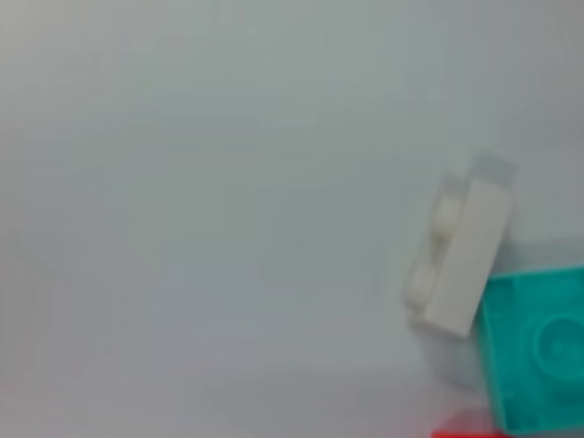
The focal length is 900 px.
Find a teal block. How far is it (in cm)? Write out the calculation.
Location: (565, 346)
Endpoints: (553, 269), (576, 429)
Apparent size = √((576 - 553)² + (429 - 269)²) = 162 px
Actual size ≈ 3.2 cm
Distance = focal length · actual size / apparent size = 900 · 3.2 / 162 = 17.8 cm
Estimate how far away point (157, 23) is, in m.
0.207
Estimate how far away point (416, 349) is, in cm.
19.3
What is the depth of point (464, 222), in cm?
18.5
